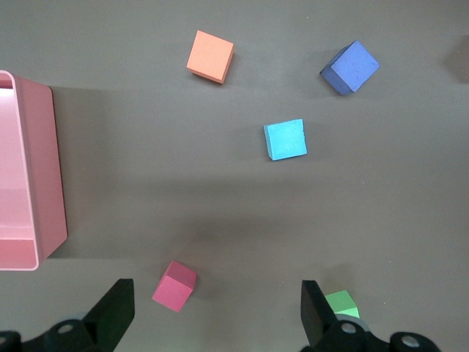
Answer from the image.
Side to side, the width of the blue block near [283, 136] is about 6.4 cm.
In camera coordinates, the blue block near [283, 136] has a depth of 47.9 cm.
